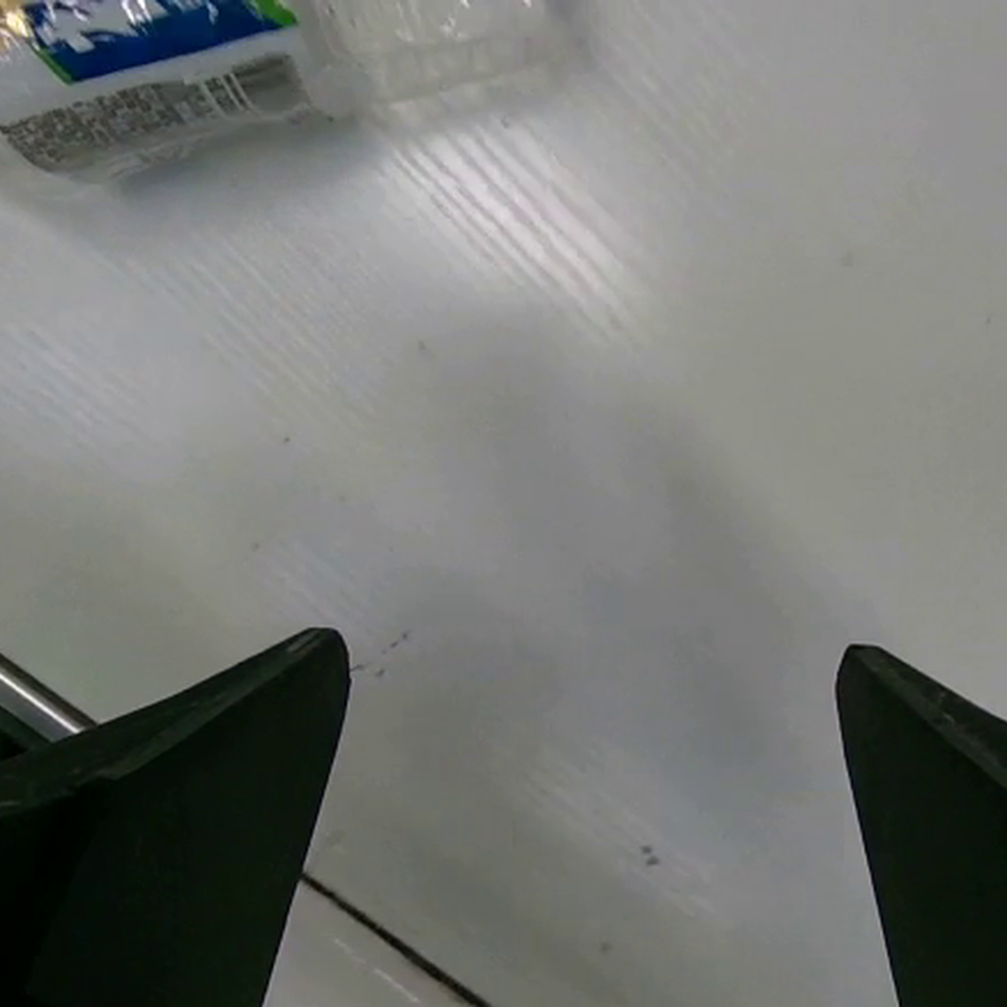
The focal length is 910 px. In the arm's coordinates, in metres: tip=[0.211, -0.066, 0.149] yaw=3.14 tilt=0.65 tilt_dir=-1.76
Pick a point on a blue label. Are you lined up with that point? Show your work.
Blue label: pixel (88, 40)
Spot straight below the gripper: (543, 506)
Offset right in the picture ≈ -0.096 m
Offset up in the picture ≈ 0.112 m
Picture right, in the arm's axes = (cos(yaw), sin(yaw)) = (cos(3.14), sin(3.14)) = (-1.000, 0.002)
Picture up, in the arm's axes = (-sin(yaw), cos(yaw)) = (-0.002, -1.000)
Move = offset right * picture right + offset up * picture up = -0.096 * (-1.000, 0.002) + 0.112 * (-0.002, -1.000) = (0.096, -0.112) m
New position = tip + move = (0.211, -0.066) + (0.096, -0.112) = (0.307, -0.178) m
Length of the move = sqrt(0.096^2 + (-0.112)^2) = 0.148 m
Lined up (within 0.02 m)? 0.148 >= 0.02, so no
